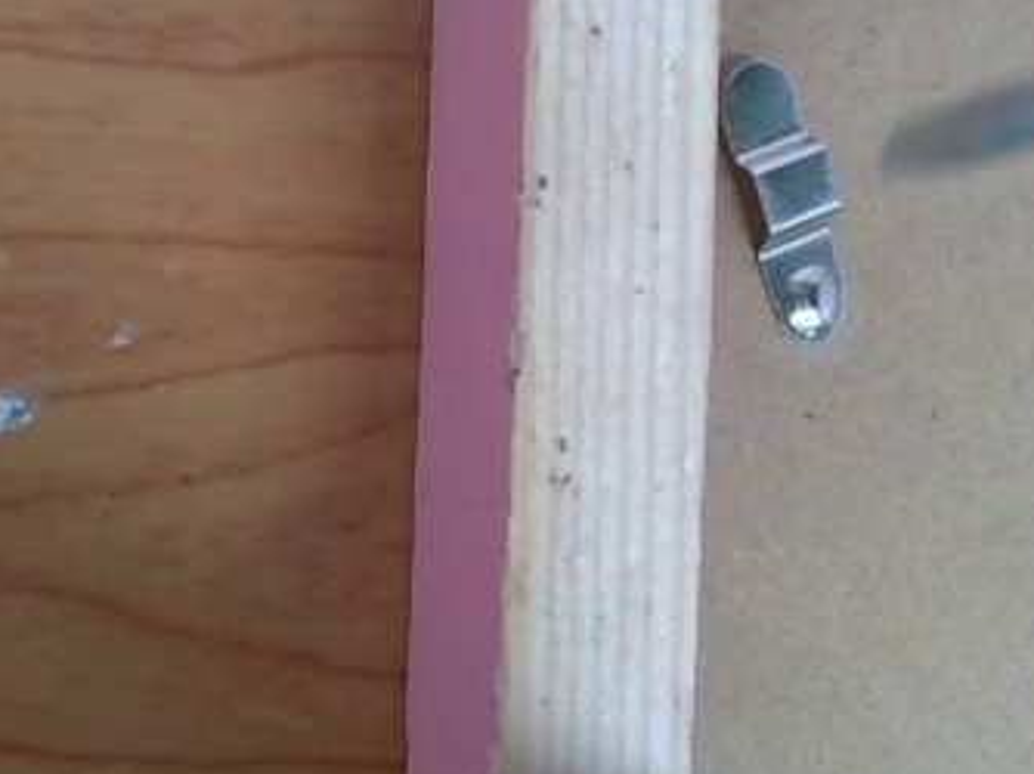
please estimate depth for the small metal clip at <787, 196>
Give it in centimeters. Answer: The small metal clip at <787, 196> has a depth from the camera of 10 cm.
